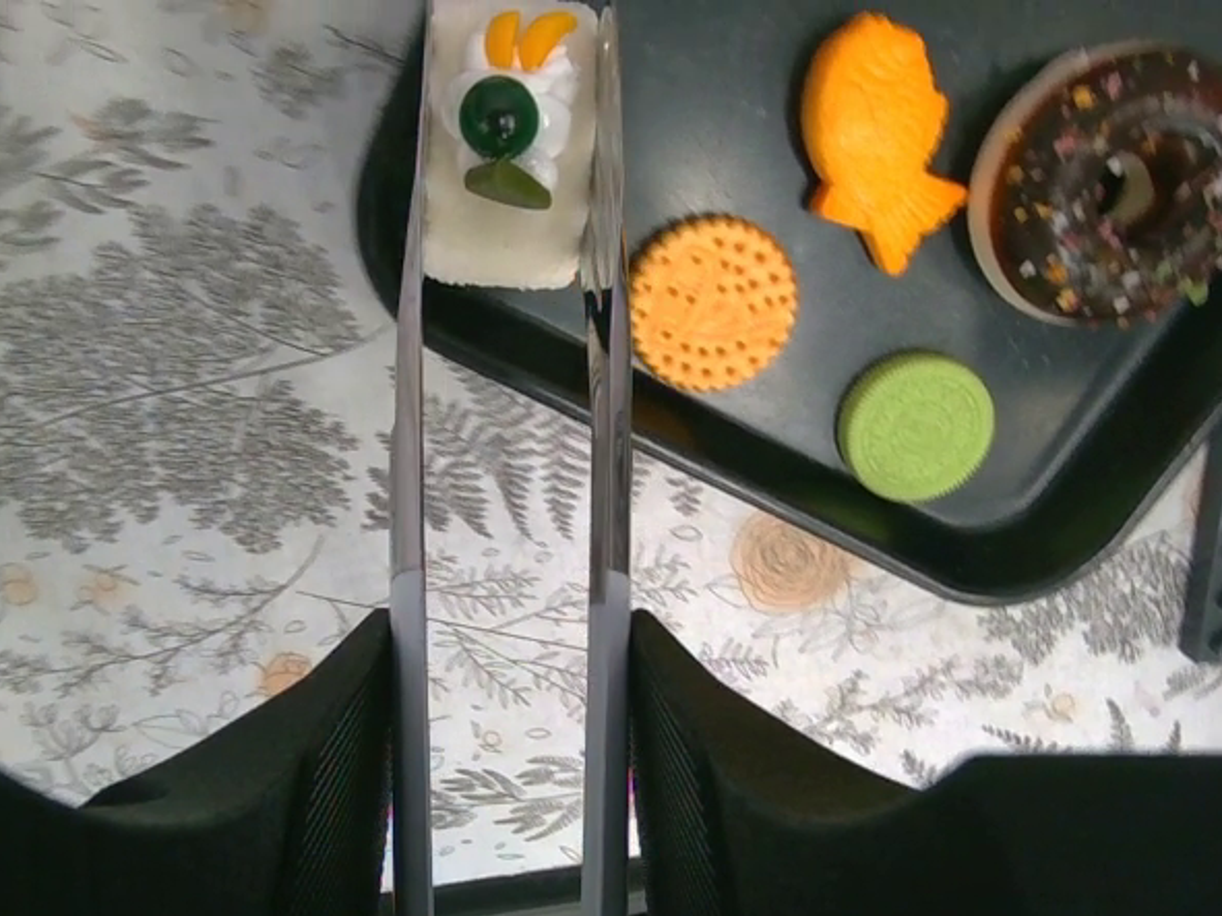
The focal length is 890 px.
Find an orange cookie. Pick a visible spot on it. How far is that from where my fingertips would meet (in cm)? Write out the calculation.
Where the fingertips would meet: pixel (518, 618), depth ≈ 14.9 cm
Orange cookie: pixel (712, 273), depth ≈ 24.1 cm
Forward = object depth − fingertip depth = 24.1 − 14.9 = 9.2 cm
Right of the fingertips ≈ 5.1 cm
Down from the fingertips ≈ -8.2 cm
Total distance = √(forward² + right² + down²) = √(9.2² + 5.1² + (-8.2)²) = 13.3 cm
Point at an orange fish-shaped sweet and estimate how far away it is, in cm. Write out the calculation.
Position in the image: (871, 102)
Edges: (811, 158), (941, 131)
Apparent size = √((941 − 811)² + (158 − 131)²) = 133 px
Real size ≈ 3.5 cm
Distance from the camera = focal length × real size / apparent size = 890 × 3.5 / 133 = 23.4 cm
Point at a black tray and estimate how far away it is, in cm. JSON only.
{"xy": [1115, 398], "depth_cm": 26.3}
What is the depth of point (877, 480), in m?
0.27
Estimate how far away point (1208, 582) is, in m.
0.28
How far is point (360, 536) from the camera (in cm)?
28.4
